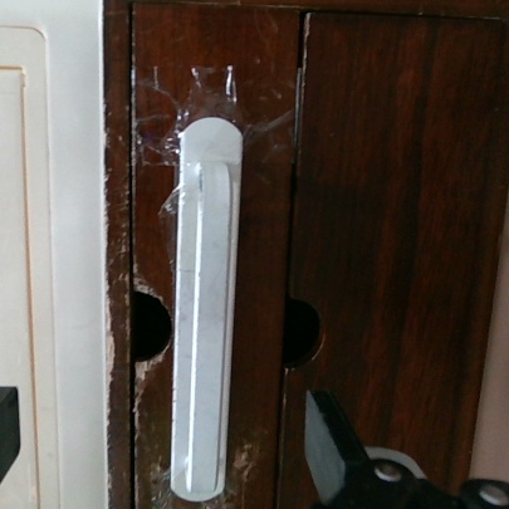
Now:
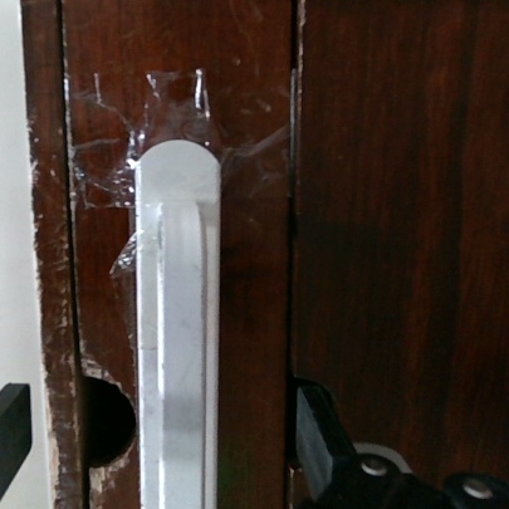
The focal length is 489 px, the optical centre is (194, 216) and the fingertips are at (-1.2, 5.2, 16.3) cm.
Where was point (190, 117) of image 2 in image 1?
[222, 101]
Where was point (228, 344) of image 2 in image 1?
[242, 272]
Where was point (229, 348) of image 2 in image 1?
[243, 275]
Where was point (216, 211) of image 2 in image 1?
[238, 171]
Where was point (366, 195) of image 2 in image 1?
[349, 163]
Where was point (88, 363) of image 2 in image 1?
[139, 281]
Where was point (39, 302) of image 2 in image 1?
[105, 233]
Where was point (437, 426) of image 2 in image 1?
[397, 341]
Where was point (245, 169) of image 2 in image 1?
[260, 140]
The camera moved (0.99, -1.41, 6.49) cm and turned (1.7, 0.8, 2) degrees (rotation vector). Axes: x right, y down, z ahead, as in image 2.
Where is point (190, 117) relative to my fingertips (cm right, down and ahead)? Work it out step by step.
Match in image 1: (222, 101)
Lens distortion: small
Without the rotation = (222, 101) rotated by (-1.7, -0.8, -2) degrees = (211, 115)
Shift in x = 211 - 190 = 21 px
Pixels from centre = 211 - 194 = 17 px
Depth = (focal length * move right - pixels from centre * move ahead) / shift = (489 * 0.99 - 17 * 6.49) / 21 = (484.11 - 110.33) / 21 = 373.78 / 21 = 17.8 cm
Right of the camera = (x - centre x) * depth / focal length = (190 - 194) * 17.8 / 489 = -0.1 cm
Down from the camera = (y - centre y) * depth / focal length = (117 - 216) * 17.8 / 489 = -3.6 cm
From the fingertips = (right, down, depth) - fingertips = (-0.1, -3.6, 17.8) - (-1.2, 5.2, 16.3) = (1.1, -8.8, 1.5) cm
If I closed now, would that point be between the fingertips? no
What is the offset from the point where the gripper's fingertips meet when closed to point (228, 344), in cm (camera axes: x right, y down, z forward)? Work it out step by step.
Match in image 1: (242, 272)
Lens distortion: small
Without the rotation = (242, 272) rotated by (-1.7, -0.8, -2) degrees = (237, 285)
Shift in y = 285 - 344 = -59 px
Pixels from centre = 285 - 216 = 69 px
Depth = (focal length * move down - pixels from centre * move ahead) / shift = (489 * (-1.41) - 69 * 6.49) / (-59) = (-689.49 - 447.81) / (-59) = -1137.3 / (-59) = 19.3 cm
Right of the camera = (x - centre x) * depth / focal length = (228 - 194) * 19.3 / 489 = 1.3 cm
Down from the camera = (y - centre y) * depth / focal length = (344 - 216) * 19.3 / 489 = 5.1 cm
From the fingertips = (right, down, depth) - fingertips = (1.3, 5.1, 19.3) - (-1.2, 5.2, 16.3) = (2.5, -0.1, 3.0) cm
If I closed now, would that point be between the fingertips? no
